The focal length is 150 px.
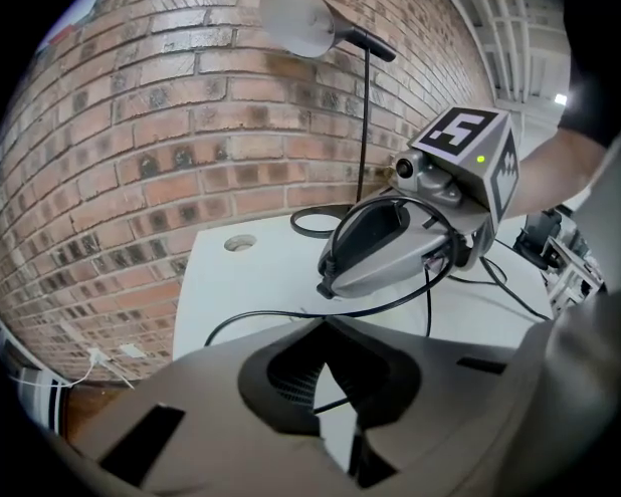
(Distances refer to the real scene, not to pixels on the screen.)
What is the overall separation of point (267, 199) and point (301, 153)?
0.14 metres

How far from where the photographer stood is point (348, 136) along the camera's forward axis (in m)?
0.34

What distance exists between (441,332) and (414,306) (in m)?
0.05

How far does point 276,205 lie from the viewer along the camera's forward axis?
1.178 ft

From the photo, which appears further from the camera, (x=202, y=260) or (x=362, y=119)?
(x=362, y=119)

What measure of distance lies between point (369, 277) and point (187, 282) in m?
0.23

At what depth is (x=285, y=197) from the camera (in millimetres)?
359

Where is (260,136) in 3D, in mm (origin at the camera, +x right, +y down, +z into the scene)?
(-105, -229, 261)

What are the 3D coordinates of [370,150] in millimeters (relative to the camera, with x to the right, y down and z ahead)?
(177, -298, 387)

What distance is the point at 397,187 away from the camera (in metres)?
0.13

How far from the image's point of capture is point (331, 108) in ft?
0.92

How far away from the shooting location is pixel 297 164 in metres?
0.33

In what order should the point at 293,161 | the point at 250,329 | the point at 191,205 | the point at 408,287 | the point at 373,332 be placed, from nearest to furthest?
1. the point at 373,332
2. the point at 250,329
3. the point at 408,287
4. the point at 191,205
5. the point at 293,161

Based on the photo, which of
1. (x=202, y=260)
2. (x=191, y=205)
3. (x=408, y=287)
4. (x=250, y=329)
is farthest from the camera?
(x=191, y=205)

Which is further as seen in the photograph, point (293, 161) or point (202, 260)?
point (293, 161)

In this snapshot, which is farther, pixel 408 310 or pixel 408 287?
pixel 408 287

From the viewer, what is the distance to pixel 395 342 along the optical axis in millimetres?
63

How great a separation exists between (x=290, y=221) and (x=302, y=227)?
0.03 m

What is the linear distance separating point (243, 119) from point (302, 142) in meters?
0.14

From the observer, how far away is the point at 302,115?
0.27 metres

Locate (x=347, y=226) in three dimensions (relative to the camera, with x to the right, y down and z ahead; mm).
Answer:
(37, -23, 150)

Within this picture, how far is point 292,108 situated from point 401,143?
40.6 centimetres

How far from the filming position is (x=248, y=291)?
0.586 ft
